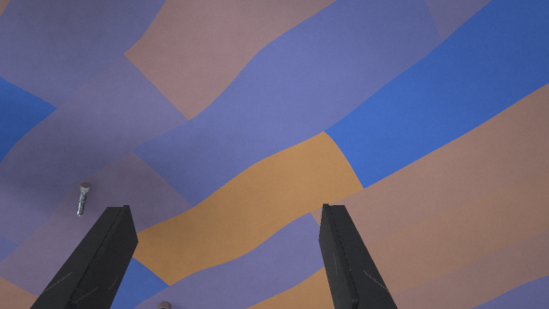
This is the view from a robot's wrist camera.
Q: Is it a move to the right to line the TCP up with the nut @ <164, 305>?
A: No
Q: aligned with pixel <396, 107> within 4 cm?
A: No
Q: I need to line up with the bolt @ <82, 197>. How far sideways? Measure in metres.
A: left: 0.102
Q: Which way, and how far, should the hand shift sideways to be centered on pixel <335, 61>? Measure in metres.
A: right: 0.050
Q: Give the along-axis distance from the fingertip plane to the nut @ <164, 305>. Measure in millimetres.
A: 82
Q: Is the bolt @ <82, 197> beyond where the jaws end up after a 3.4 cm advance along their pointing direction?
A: Yes
